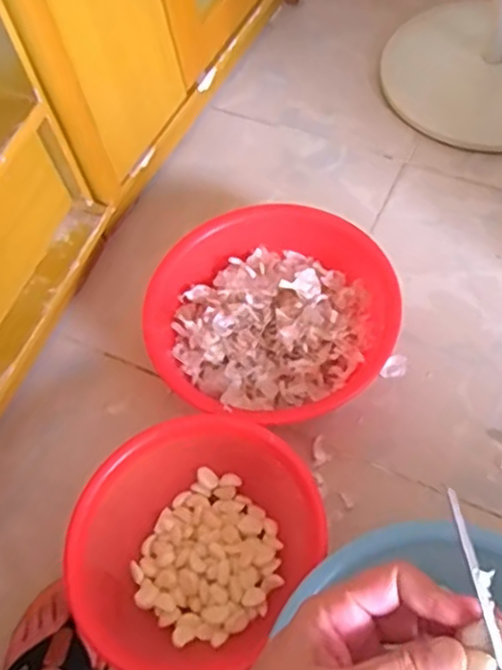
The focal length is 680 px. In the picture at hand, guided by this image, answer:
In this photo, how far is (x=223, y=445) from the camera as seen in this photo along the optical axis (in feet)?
2.679

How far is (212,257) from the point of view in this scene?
94.5 cm

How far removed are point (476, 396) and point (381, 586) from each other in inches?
23.34

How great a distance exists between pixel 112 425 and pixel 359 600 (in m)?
0.625

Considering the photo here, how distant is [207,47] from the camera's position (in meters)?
1.053

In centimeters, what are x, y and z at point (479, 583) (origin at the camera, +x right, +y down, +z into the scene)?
(10.3, 11.1, 30.7)

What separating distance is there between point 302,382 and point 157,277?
0.234 m

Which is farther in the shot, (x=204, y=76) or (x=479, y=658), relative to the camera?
(x=204, y=76)

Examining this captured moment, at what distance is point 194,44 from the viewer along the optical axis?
1.014 metres

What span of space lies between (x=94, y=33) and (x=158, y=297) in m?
0.327

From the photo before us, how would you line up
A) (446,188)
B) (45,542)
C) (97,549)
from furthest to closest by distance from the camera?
1. (446,188)
2. (45,542)
3. (97,549)

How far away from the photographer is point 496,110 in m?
1.084

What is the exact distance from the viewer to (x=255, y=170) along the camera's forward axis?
109.9 centimetres

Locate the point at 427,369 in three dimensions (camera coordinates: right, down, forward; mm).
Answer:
(235, 46, 898)

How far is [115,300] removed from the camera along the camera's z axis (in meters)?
1.002

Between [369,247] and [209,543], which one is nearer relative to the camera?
[209,543]

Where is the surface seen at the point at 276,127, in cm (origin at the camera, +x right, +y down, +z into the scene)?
(4.5, -35.4, 115.1)

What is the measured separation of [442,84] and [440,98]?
2.9 cm

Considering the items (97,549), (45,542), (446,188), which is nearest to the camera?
(97,549)

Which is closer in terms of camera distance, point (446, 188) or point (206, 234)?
point (206, 234)

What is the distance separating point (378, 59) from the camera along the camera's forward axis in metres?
1.174

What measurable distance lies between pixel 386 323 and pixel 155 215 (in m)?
0.433

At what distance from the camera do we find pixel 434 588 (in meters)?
0.323
